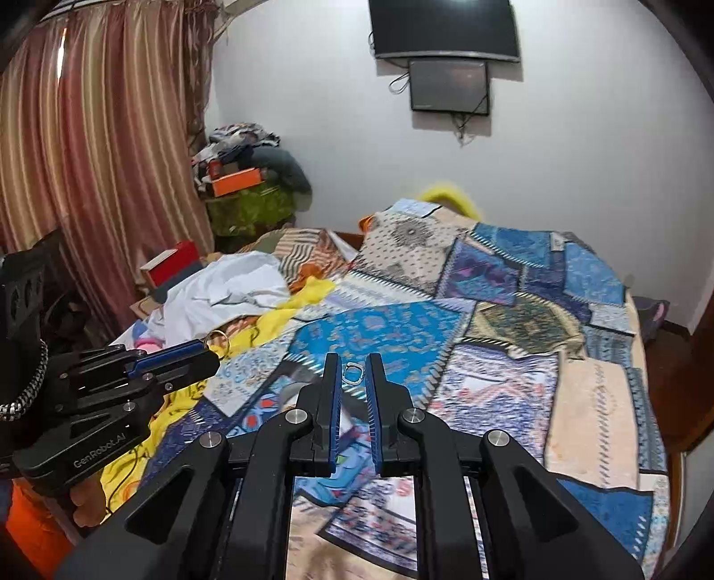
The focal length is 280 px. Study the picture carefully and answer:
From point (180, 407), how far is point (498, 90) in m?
1.667

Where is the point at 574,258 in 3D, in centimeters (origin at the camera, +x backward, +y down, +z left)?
(-57.8, -10.4, -63.9)

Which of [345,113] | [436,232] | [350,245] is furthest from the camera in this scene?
[345,113]

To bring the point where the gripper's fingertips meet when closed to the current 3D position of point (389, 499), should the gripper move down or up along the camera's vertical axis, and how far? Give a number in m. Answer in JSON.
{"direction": "down", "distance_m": 0.146}

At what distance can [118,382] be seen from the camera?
0.127 m

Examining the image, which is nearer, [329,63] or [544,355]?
[544,355]

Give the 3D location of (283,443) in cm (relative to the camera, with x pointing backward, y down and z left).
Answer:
(-6.5, 4.0, 1.7)

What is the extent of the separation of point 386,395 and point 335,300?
1.798 ft

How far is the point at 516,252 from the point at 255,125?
1623mm

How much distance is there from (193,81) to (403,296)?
213.7cm

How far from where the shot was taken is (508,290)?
0.574m

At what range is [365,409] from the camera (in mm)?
326

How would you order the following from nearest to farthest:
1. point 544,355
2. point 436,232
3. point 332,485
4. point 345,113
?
1. point 332,485
2. point 544,355
3. point 436,232
4. point 345,113

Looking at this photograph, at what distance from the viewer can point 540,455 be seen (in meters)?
0.201

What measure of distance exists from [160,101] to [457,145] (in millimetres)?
1861

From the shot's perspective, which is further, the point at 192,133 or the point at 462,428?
the point at 192,133

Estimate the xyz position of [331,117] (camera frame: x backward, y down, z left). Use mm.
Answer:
(-1395, -1055, 97)

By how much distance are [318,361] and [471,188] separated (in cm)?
131.5

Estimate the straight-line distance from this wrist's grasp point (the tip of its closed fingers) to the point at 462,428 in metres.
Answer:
0.199

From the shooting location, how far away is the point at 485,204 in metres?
1.292

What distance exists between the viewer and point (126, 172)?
1173 mm

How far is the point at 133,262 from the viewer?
1338 millimetres

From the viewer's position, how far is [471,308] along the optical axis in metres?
0.488

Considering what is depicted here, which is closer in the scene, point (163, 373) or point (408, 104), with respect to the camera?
point (163, 373)

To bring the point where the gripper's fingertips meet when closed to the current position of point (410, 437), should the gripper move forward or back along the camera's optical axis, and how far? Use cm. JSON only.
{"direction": "back", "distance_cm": 5.4}

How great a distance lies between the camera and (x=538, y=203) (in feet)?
3.704

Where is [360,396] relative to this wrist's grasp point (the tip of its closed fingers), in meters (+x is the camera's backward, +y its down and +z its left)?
(-0.214, 0.096, -0.015)
